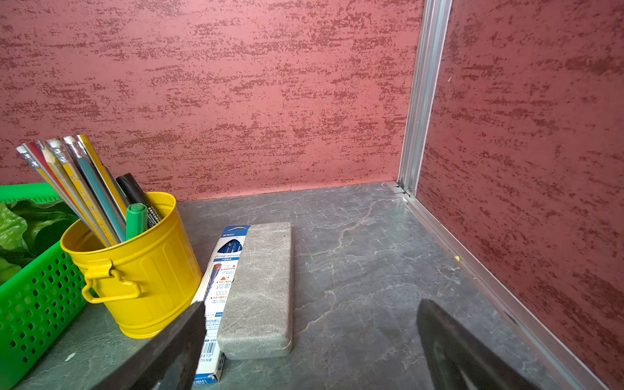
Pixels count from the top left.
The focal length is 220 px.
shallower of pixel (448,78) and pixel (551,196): pixel (551,196)
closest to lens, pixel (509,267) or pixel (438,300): pixel (438,300)
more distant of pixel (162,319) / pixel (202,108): pixel (202,108)
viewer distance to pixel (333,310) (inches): 9.7
